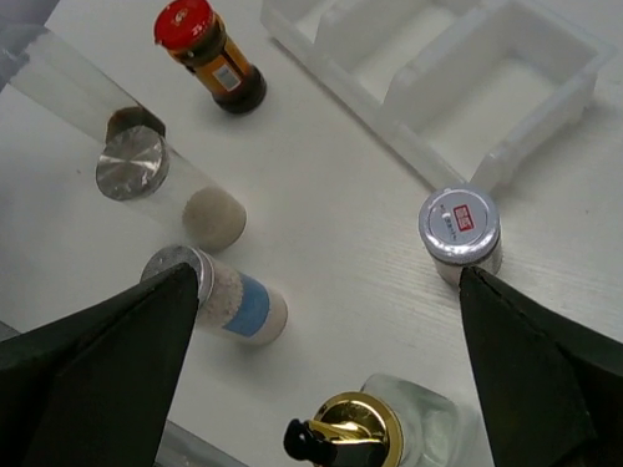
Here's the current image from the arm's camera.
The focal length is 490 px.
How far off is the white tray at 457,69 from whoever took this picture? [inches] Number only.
18.8
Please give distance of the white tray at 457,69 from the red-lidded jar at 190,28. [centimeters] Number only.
26.8
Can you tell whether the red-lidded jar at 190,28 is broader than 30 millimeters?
Yes
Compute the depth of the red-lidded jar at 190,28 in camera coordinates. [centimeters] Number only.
48.3
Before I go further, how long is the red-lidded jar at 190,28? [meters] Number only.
0.144
